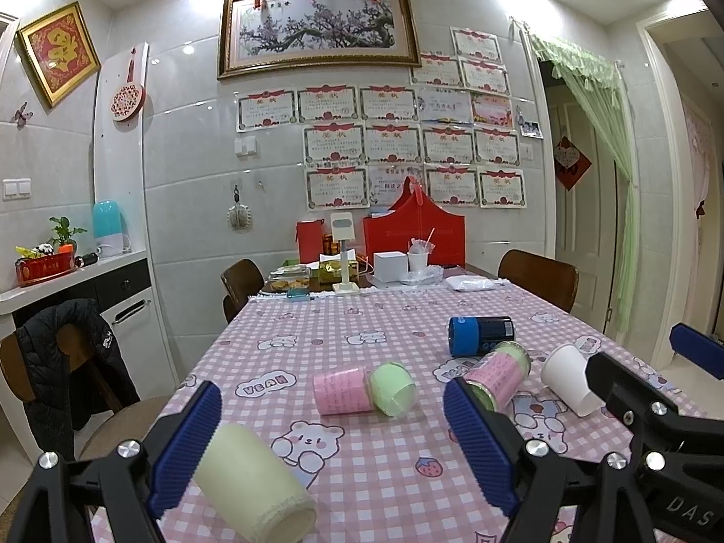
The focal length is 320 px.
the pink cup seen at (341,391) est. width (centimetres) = 6
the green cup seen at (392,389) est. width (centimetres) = 5
